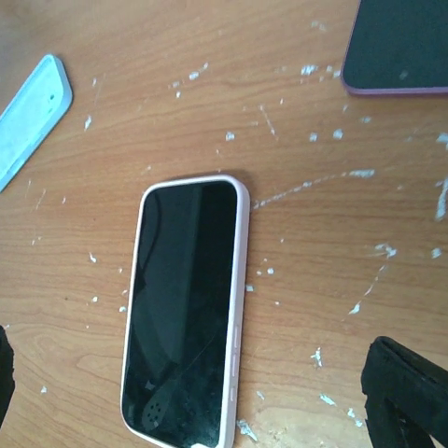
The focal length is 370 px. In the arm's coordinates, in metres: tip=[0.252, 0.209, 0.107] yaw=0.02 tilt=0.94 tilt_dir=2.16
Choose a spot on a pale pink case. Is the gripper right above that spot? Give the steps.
Pale pink case: pixel (237, 309)
Going straight down, the gripper lands at: (317, 334)
Gap right in the image ≈ -0.038 m
Gap up in the image ≈ 0.013 m
Image right, in the arm's axes = (cos(yaw), sin(yaw)) = (cos(0.02), sin(0.02)) = (1.000, 0.020)
Image up, in the arm's axes = (-sin(yaw), cos(yaw)) = (-0.020, 1.000)
Move = gap right · image right + gap up · image up = -0.038 · (1.000, 0.020) + 0.013 · (-0.020, 1.000) = (-0.038, 0.012) m
Goal = tip + move = (0.252, 0.209) + (-0.038, 0.012) = (0.214, 0.221) m
Distance to move = √((-0.038)² + 0.012²) = 0.040 m
Lined up (within 0.02 m)? 0.040 ≥ 0.02, so no
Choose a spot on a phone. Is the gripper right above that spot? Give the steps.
Phone: pixel (185, 309)
Going straight down, the gripper lands at: (317, 334)
Gap right in the image ≈ -0.069 m
Gap up in the image ≈ 0.013 m
Image right, in the arm's axes = (cos(yaw), sin(yaw)) = (cos(0.02), sin(0.02)) = (1.000, 0.020)
Image up, in the arm's axes = (-sin(yaw), cos(yaw)) = (-0.020, 1.000)
Move = gap right · image right + gap up · image up = -0.069 · (1.000, 0.020) + 0.013 · (-0.020, 1.000) = (-0.069, 0.012) m
Goal = tip + move = (0.252, 0.209) + (-0.069, 0.012) = (0.183, 0.221) m
Distance to move = √((-0.069)² + 0.012²) = 0.070 m
Lined up (within 0.02 m)? 0.070 ≥ 0.02, so no
